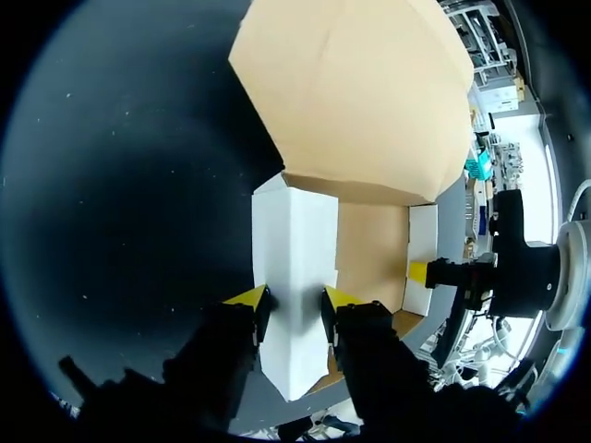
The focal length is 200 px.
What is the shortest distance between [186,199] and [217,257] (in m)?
0.038

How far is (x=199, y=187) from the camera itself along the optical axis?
0.100 m

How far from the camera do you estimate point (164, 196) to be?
0.295 feet

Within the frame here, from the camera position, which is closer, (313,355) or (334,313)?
(334,313)

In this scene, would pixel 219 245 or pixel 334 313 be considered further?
pixel 219 245

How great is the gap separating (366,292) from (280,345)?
100mm

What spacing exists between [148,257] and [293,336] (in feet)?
0.309

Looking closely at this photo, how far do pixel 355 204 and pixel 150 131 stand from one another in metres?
0.159

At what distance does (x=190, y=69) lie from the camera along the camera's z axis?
9.0cm

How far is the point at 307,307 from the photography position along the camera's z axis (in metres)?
0.101

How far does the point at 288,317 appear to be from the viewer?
9.8 centimetres

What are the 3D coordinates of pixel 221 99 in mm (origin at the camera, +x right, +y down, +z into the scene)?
(-49, -77, 103)

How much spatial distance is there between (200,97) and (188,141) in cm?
3.2

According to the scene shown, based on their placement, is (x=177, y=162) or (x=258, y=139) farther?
(x=258, y=139)

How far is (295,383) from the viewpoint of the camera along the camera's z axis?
0.095 m

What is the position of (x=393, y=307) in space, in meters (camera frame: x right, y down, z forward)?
(0.117, 0.110, 0.197)

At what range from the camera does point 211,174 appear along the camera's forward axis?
0.339 feet

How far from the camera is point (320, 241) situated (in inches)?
4.06

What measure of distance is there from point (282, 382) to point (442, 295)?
41.0 centimetres

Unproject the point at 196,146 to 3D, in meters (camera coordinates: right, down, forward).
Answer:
(-0.059, -0.041, 0.098)

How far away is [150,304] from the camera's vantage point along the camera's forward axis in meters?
0.083
